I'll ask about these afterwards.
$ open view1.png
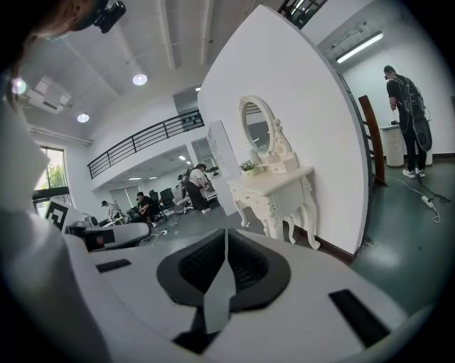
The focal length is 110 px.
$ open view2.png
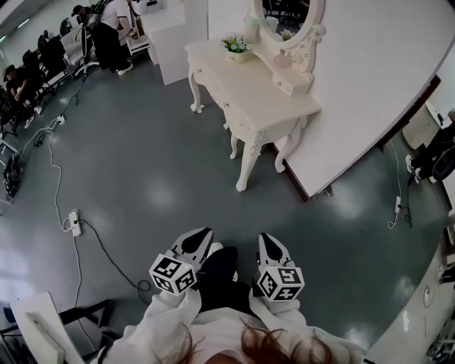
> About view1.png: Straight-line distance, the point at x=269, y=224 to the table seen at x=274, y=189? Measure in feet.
0.8 ft
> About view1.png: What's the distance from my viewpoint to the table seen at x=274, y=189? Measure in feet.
1.9 ft
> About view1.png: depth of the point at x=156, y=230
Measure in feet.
8.7 ft
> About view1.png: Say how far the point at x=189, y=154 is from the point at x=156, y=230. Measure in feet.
10.2 ft
